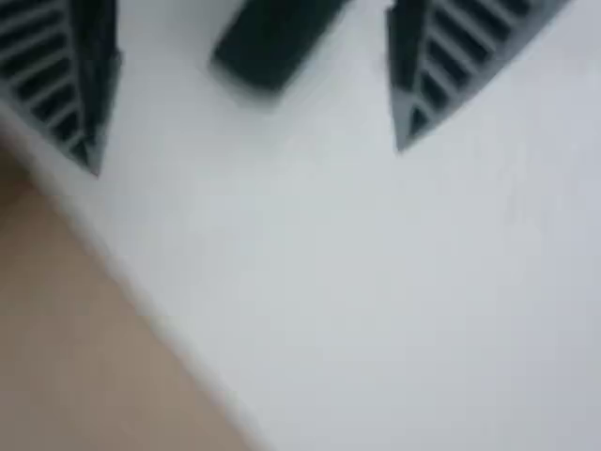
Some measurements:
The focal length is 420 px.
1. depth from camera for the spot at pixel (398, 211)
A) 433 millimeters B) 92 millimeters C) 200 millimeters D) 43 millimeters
C)
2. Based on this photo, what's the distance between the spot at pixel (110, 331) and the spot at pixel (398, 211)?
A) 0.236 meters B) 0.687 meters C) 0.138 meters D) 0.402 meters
C)
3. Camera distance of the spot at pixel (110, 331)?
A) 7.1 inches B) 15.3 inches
A)
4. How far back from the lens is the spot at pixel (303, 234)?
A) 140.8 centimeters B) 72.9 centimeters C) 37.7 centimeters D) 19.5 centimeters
D)
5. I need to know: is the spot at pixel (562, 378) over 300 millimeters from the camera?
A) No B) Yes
A)
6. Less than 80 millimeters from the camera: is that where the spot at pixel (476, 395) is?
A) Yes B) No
B)
